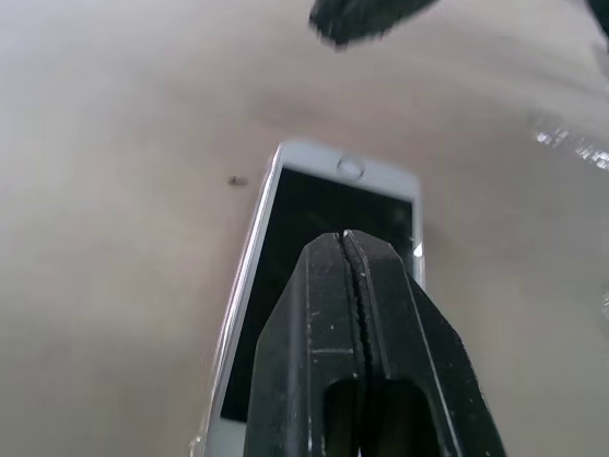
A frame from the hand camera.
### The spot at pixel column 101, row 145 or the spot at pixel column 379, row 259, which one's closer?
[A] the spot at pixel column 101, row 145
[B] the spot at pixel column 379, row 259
B

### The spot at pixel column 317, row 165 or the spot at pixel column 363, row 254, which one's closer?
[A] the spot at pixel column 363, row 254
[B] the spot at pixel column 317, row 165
A

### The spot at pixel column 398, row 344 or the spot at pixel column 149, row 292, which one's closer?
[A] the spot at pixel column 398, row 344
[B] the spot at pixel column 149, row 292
A

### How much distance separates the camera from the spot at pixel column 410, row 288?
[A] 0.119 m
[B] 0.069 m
B

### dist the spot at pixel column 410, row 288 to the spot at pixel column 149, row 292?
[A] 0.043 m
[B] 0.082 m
B

